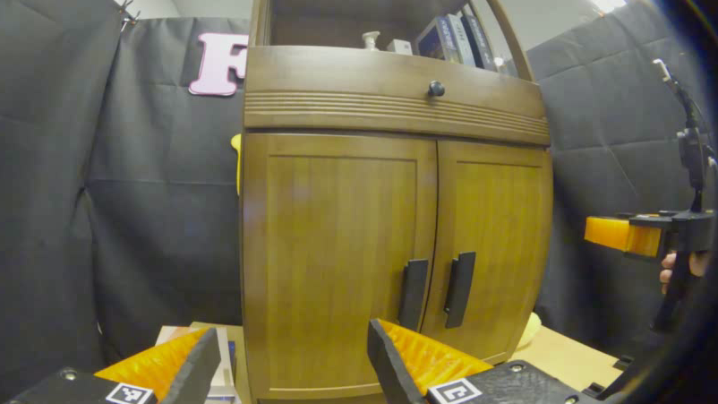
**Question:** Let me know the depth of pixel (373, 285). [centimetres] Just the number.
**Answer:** 37.9

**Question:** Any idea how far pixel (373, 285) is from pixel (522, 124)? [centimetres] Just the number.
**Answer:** 38.5

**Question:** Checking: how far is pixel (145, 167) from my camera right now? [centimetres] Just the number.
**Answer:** 80.0

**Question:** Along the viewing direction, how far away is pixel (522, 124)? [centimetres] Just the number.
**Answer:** 42.4

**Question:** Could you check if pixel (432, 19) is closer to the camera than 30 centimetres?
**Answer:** no

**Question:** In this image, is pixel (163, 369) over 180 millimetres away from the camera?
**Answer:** no

